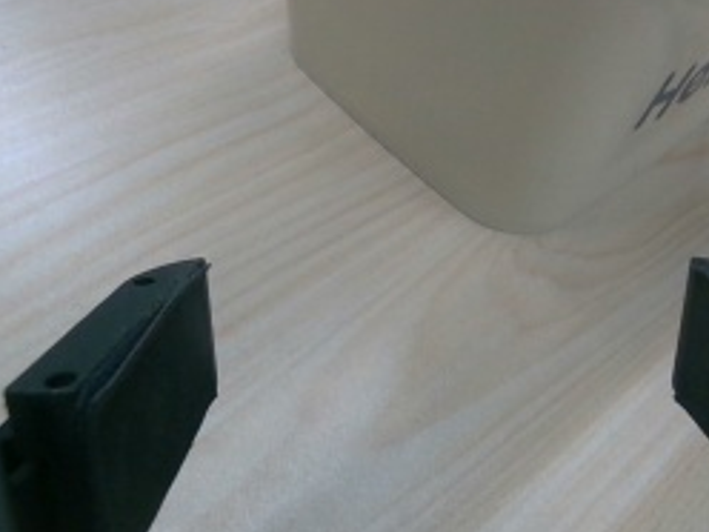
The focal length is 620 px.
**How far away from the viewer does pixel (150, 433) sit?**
About 7.9 centimetres

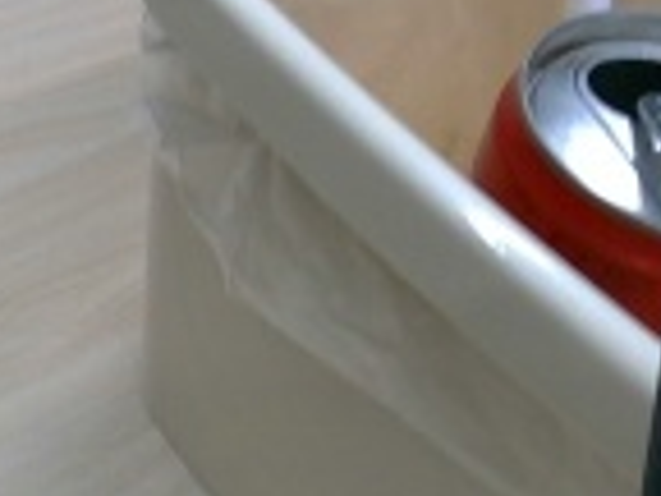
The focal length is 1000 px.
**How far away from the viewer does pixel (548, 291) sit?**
About 14.1 centimetres

